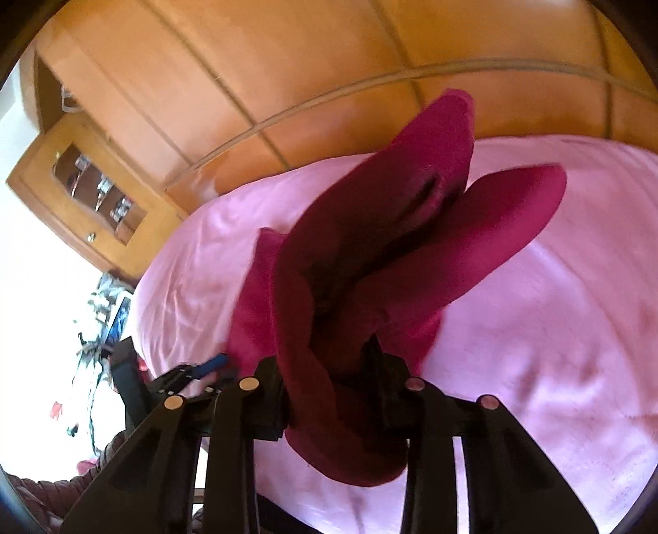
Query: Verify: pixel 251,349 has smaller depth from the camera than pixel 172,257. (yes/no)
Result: Yes
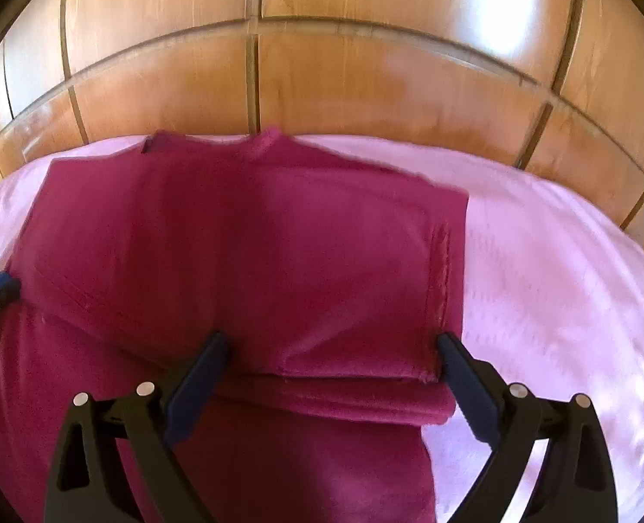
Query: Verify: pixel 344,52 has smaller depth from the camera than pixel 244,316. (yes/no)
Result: No
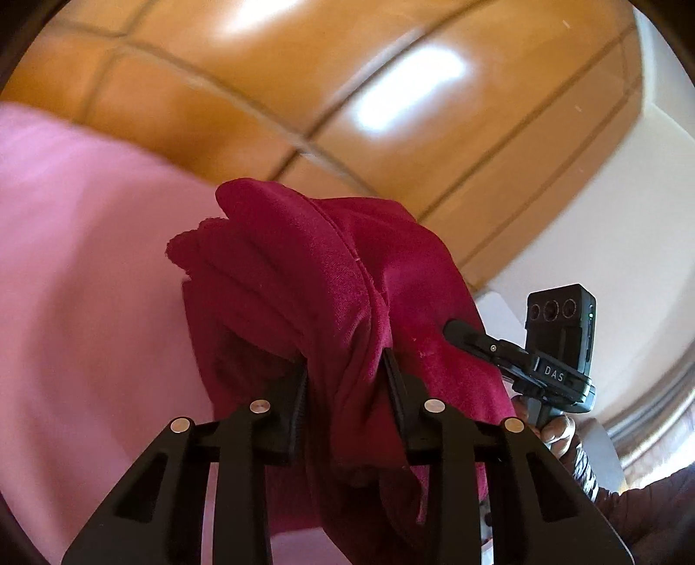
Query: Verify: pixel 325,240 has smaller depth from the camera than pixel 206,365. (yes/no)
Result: Yes
